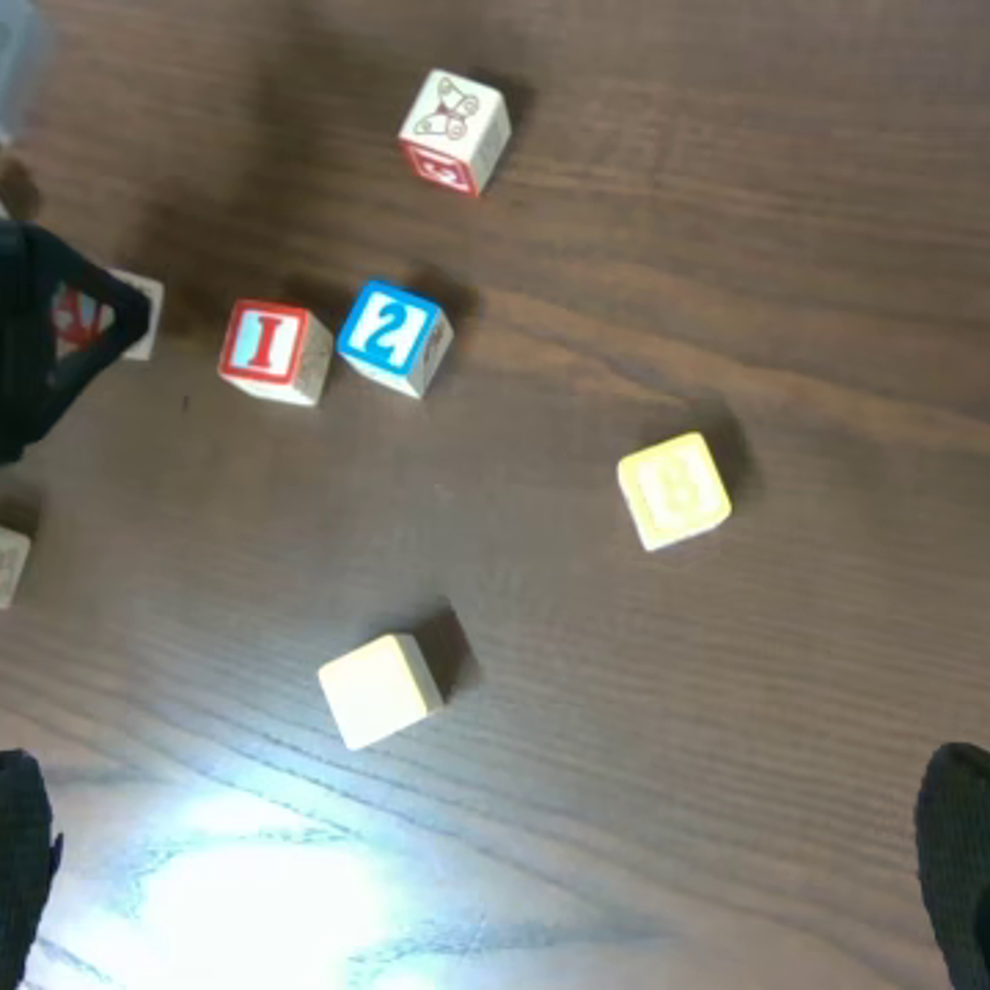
### For a person standing where the camera is and facing the same way, which hand, right or left, is nearer to the red-and-white block at (x=273, y=367)?
left

### Where would you grab the cube at (x=677, y=496), its left or right side, to pull it in toward the middle of the image?
left

### If this photo were placed immediately to the right of another photo, would the cube at (x=677, y=496) be closer to the join than to this photo's outer edge?
no

